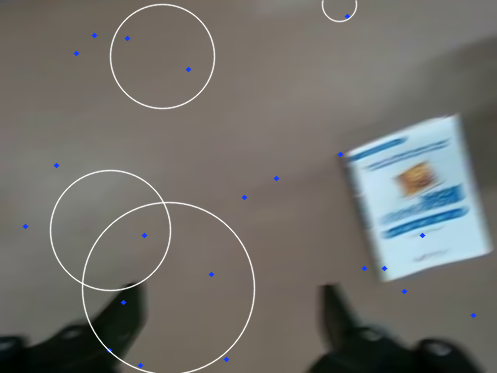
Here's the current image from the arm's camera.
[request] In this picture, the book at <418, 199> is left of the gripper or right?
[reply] right
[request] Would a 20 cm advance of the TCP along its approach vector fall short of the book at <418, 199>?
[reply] yes
